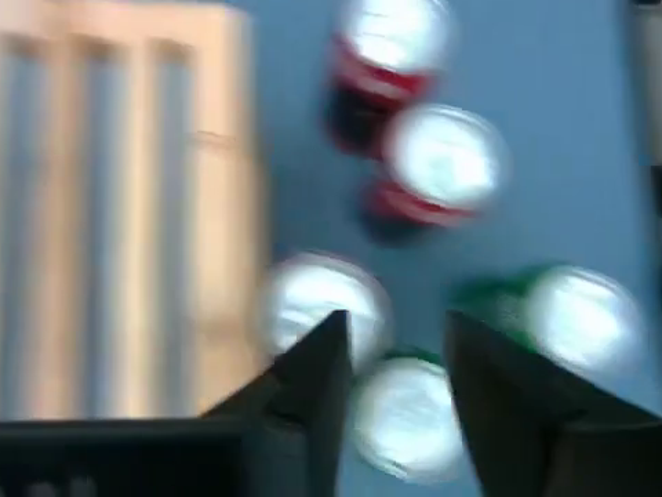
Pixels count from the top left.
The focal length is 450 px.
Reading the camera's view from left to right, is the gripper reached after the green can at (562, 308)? no
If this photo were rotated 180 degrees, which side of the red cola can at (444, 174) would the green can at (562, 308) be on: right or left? left
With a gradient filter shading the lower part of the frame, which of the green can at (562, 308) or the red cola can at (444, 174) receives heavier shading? the green can
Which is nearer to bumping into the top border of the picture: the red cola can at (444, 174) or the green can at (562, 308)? the red cola can
